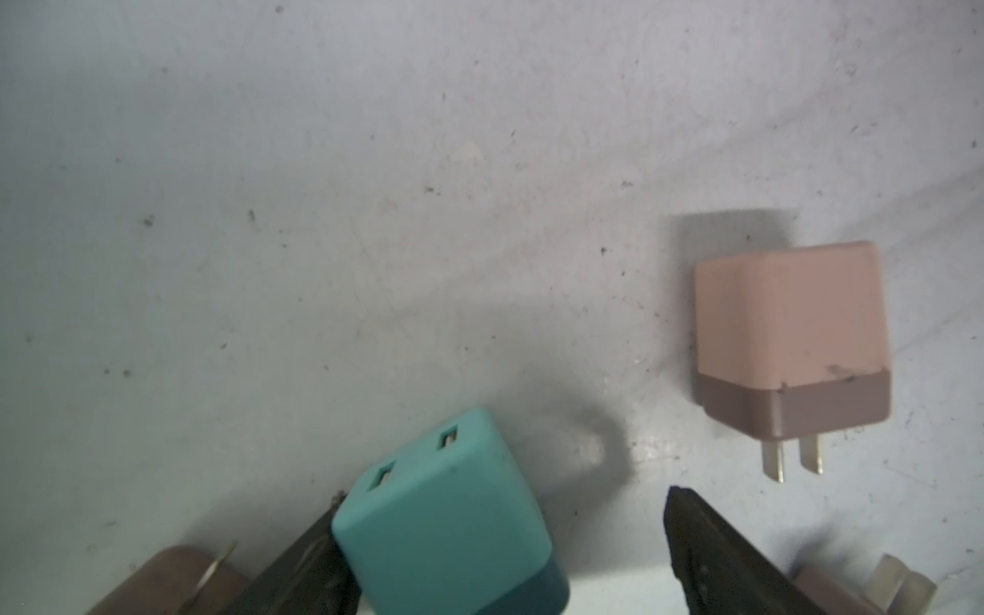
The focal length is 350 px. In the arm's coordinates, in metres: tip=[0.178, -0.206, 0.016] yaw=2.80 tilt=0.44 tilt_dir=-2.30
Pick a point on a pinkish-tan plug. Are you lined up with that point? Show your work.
Pinkish-tan plug: at (787, 329)
Going straight down, the gripper lands at: (506, 503)
Gap right in the image ≈ 0.066 m
Gap up in the image ≈ 0.046 m
Image right, in the arm's axes = (cos(yaw), sin(yaw)) = (cos(2.80), sin(2.80)) = (-0.942, 0.335)
Image up, in the arm's axes = (-sin(yaw), cos(yaw)) = (-0.335, -0.942)
Move = gap right * image right + gap up * image up = 0.066 * (-0.942, 0.335) + 0.046 * (-0.335, -0.942) = (-0.078, -0.021) m
New position = tip + move = (0.178, -0.206) + (-0.078, -0.021) = (0.100, -0.227) m
Distance to move = sqrt((-0.078)^2 + (-0.021)^2) = 0.081 m
Lined up (within 0.02 m)? 0.081 >= 0.02, so no
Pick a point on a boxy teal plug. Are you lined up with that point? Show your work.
Boxy teal plug: at (447, 526)
Going straight down, the gripper lands at: (506, 503)
Gap right in the image ≈ -0.016 m
Gap up in the image ≈ 0.010 m, after correcting for the viewing angle (in raw pixels, the point is below the landing spot)
Image right, in the arm's axes = (cos(yaw), sin(yaw)) = (cos(2.80), sin(2.80)) = (-0.942, 0.335)
Image up, in the arm's axes = (-sin(yaw), cos(yaw)) = (-0.335, -0.942)
Move = gap right * image right + gap up * image up = -0.016 * (-0.942, 0.335) + 0.010 * (-0.335, -0.942) = (0.012, -0.015) m
New position = tip + move = (0.178, -0.206) + (0.012, -0.015) = (0.190, -0.221) m
Distance to move = sqrt(0.012^2 + (-0.015)^2) = 0.019 m
Lined up (within 0.02 m)? 0.019 < 0.02, so yes
